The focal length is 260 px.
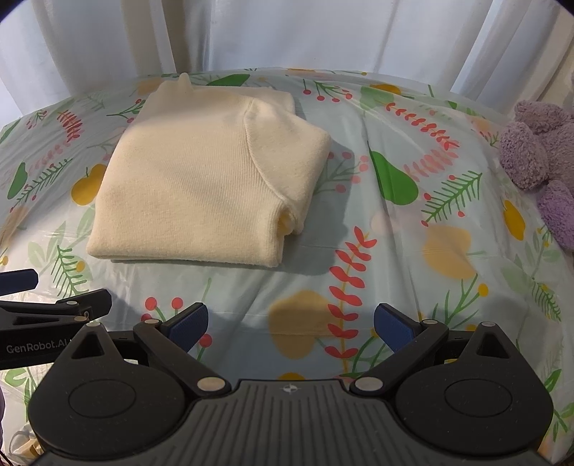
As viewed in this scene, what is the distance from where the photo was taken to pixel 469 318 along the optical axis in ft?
0.712

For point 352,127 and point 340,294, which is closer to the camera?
point 340,294

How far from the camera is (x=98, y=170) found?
0.933 ft

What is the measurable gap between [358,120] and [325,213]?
0.171m

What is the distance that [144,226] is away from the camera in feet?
0.721

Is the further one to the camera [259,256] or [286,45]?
[286,45]

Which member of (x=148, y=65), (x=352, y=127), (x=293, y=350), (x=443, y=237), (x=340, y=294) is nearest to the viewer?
(x=293, y=350)

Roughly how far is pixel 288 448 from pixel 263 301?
188mm

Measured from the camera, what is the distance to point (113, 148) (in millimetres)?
305

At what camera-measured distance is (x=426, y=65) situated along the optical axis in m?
0.422

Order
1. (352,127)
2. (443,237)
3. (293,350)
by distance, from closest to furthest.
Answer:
1. (293,350)
2. (443,237)
3. (352,127)

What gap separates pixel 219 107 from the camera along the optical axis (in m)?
0.304

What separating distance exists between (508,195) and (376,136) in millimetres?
225

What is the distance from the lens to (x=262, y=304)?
0.732 feet

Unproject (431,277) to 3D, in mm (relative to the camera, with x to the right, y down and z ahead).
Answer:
(142, 36, 244)

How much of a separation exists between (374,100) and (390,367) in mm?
427

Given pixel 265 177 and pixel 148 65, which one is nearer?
pixel 265 177

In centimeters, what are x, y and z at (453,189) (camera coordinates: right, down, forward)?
(21.1, -6.6, 30.2)

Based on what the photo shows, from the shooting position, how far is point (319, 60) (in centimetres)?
45.7

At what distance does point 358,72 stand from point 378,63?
0.156ft

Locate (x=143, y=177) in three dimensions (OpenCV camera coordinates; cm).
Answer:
(-13.7, -6.0, 22.7)

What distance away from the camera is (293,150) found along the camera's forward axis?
10.03 inches

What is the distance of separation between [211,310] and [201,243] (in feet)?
0.186
